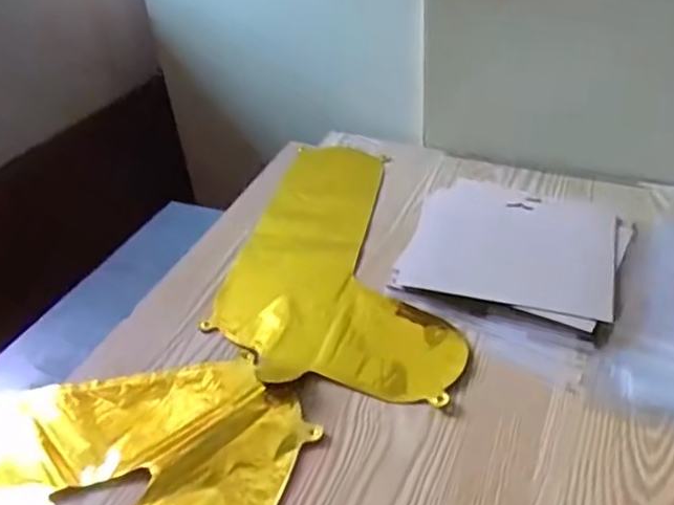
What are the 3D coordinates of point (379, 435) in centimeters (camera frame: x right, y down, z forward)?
(3.4, 14.5, 50.3)

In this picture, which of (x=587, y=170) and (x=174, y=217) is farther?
(x=174, y=217)

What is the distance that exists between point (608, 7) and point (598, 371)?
398mm

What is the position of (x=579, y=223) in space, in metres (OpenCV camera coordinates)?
(0.253, -0.030, 0.664)

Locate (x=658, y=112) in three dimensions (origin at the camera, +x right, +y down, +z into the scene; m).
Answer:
(0.364, -0.158, 0.720)

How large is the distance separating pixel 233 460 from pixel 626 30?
59.6 cm

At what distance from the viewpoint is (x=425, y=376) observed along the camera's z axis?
0.540m

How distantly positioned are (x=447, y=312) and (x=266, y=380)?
7.29 inches

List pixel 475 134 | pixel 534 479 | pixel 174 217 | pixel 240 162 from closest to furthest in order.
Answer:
pixel 534 479 < pixel 475 134 < pixel 174 217 < pixel 240 162

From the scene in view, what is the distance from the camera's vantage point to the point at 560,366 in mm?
539

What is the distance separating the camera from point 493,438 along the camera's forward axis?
1.605 feet

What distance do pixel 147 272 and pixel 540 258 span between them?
0.461 meters

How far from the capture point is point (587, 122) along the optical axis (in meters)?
0.750

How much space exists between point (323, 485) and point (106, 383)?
0.710 feet

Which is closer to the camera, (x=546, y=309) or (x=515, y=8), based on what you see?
(x=546, y=309)

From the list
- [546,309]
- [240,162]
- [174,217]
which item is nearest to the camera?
[546,309]

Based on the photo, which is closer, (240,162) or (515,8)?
(515,8)

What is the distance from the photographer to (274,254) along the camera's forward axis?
70.5cm

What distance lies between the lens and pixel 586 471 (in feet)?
1.517

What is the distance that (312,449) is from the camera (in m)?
0.494

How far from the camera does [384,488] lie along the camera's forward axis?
18.36 inches

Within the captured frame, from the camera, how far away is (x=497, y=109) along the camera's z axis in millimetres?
776

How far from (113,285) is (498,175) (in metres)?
0.482
